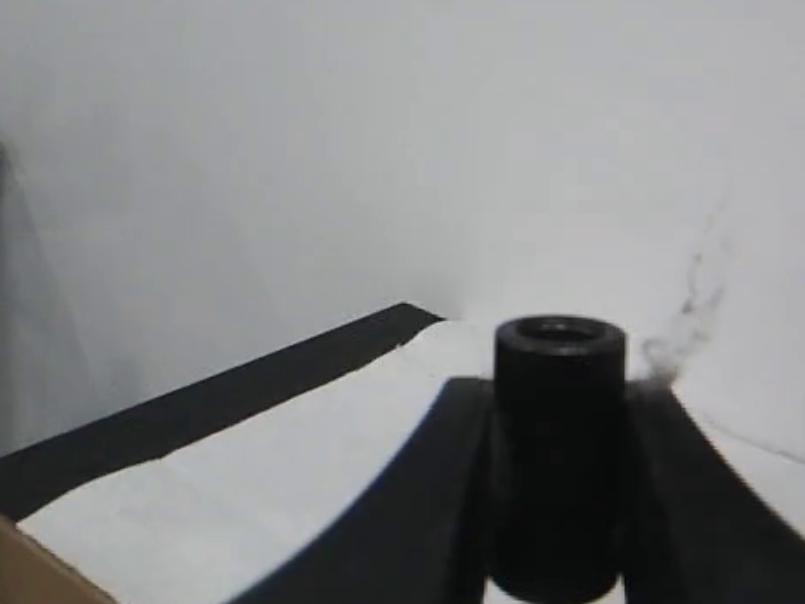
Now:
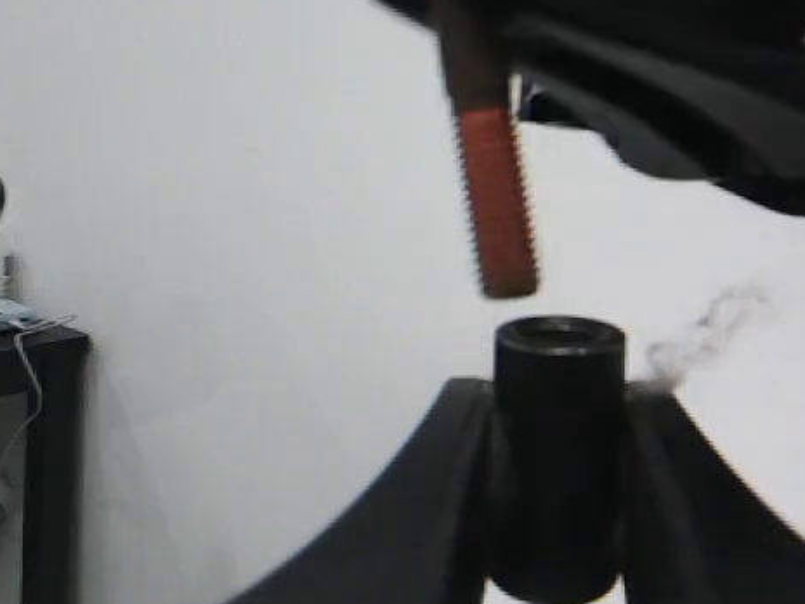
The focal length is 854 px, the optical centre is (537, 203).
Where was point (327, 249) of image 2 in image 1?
[250, 69]
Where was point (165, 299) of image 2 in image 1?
[76, 104]
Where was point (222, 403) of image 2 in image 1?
[134, 216]
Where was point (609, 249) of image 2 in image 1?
[540, 97]
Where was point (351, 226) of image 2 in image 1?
[277, 47]
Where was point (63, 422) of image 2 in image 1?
out of view
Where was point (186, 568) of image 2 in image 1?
[91, 373]
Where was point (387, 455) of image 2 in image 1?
[301, 281]
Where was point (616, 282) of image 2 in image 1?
[544, 131]
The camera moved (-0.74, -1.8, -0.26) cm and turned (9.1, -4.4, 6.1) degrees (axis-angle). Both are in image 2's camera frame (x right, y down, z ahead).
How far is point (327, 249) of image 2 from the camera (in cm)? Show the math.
Same point in image 1: (250, 69)
Lens distortion: small
Corrected for the turn = (250, 69) rotated by (-9.1, 4.4, -6.1) degrees = (319, 234)
Parallax in y = 234 − 249 = -15 px
Pixels from centre = 234 − 203 = 31 px
Depth = (focal length × move down − pixels from centre × move ahead) / parallax = (854 × (-1.8) − 31 × (-0.26)) / (-15) = (-1537.2 − (-8.06)) / (-15) = -1529.14 / (-15) = 101.9 cm
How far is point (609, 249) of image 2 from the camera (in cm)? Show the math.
Same point in image 1: (540, 97)
Lens distortion: small
Corrected for the turn = (540, 97) rotated by (-9.1, 4.4, -6.1) degrees = (601, 230)
Parallax in y = 230 − 249 = -19 px
Pixels from centre = 230 − 203 = 27 px
Depth = (focal length × move down − pixels from centre × move ahead) / parallax = (854 × (-1.8) − 27 × (-0.26)) / (-19) = (-1537.2 − (-7.02)) / (-19) = -1530.18 / (-19) = 80.5 cm
